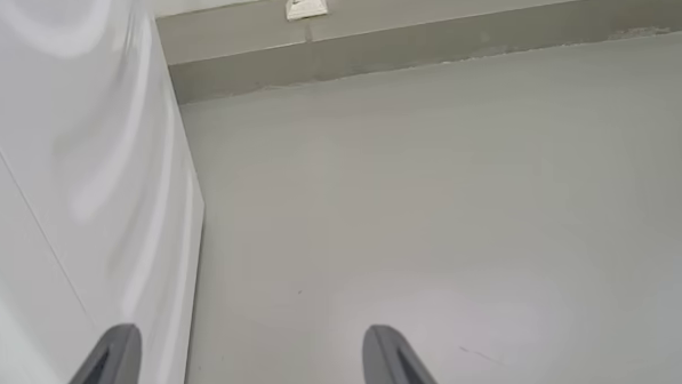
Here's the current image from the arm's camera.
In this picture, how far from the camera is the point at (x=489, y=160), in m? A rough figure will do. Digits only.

0.84

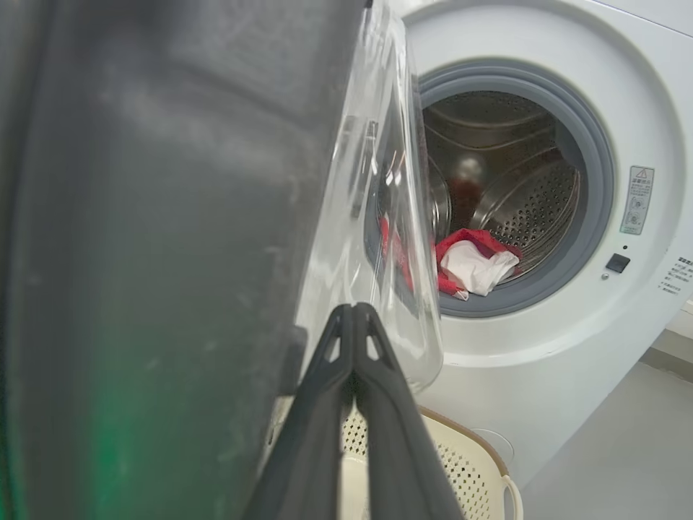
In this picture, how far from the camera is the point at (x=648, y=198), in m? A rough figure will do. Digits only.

0.41

